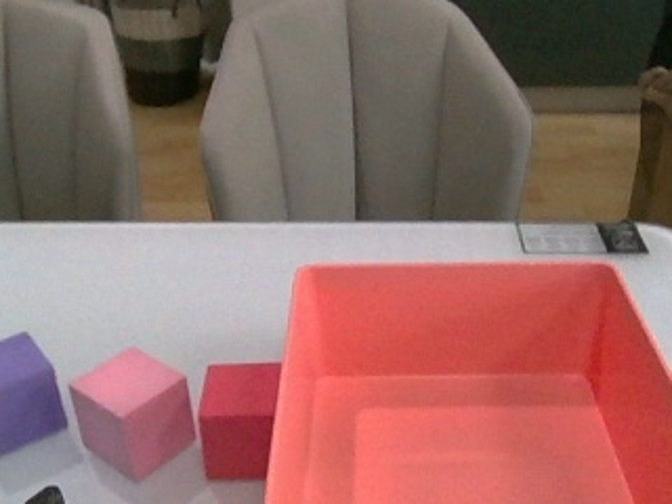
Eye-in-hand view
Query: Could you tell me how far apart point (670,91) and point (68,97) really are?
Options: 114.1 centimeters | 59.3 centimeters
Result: 114.1 centimeters
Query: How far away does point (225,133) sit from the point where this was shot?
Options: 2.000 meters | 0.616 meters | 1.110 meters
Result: 1.110 meters
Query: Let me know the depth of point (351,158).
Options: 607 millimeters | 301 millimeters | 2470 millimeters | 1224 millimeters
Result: 1224 millimeters
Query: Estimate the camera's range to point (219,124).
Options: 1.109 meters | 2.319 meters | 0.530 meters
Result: 1.109 meters
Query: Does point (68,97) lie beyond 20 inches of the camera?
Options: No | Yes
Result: Yes
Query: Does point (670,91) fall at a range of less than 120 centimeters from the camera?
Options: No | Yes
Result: No
